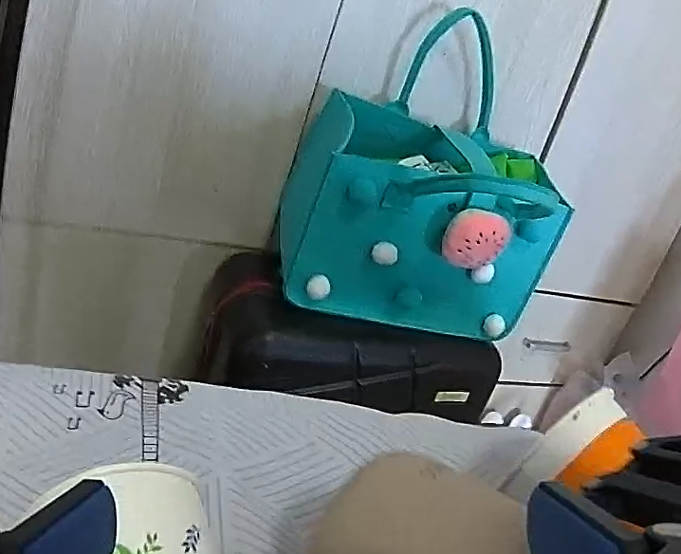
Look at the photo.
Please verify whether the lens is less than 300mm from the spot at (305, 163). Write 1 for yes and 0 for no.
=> 0
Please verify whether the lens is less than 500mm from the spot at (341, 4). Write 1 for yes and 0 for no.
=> 0
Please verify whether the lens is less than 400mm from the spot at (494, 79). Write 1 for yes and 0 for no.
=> 0
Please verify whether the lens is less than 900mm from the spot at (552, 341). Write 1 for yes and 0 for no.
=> 0
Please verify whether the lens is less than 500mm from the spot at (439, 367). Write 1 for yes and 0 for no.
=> 0
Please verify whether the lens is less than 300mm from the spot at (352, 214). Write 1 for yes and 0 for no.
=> 0
